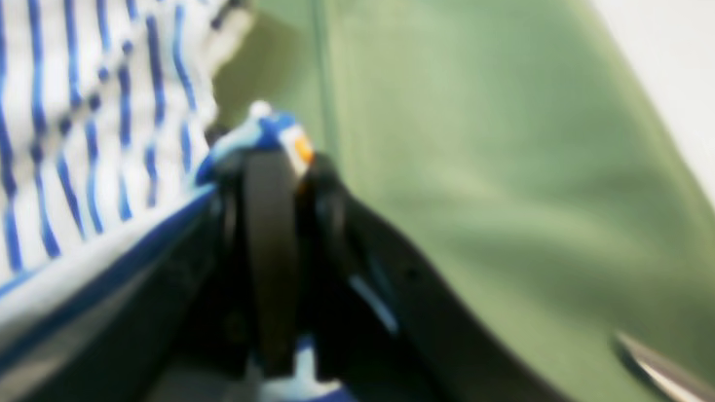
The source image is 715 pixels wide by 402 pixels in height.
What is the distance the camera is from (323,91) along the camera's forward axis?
30.7 centimetres

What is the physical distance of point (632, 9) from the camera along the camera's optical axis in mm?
357

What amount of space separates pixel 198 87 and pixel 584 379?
0.751ft

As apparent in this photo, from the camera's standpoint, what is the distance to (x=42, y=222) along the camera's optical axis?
23.8 cm

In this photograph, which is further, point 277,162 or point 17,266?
point 17,266

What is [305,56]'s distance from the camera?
1.059 feet

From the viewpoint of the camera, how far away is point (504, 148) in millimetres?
283

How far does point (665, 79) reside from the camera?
1.056 feet

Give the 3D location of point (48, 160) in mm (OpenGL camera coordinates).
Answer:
(-157, 21, -255)

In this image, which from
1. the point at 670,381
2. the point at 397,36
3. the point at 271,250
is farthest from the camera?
the point at 397,36

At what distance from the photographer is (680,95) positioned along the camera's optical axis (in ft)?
1.034

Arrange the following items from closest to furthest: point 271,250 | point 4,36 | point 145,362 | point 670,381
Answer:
point 145,362 → point 271,250 → point 670,381 → point 4,36

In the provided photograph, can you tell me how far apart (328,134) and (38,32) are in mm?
169

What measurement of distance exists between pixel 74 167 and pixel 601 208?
25.2 cm

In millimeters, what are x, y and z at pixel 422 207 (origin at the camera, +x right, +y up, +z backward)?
(30, -4, -264)

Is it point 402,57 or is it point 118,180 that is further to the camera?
point 402,57

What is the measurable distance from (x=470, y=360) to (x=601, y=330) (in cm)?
18.9

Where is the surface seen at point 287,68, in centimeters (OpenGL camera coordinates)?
(-4.2, 7.8, -31.7)

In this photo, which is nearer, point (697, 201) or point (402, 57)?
point (697, 201)

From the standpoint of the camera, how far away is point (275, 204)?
0.322ft

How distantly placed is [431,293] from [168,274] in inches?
1.57

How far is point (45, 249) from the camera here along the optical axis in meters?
0.231

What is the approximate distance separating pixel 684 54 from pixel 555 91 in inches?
3.74
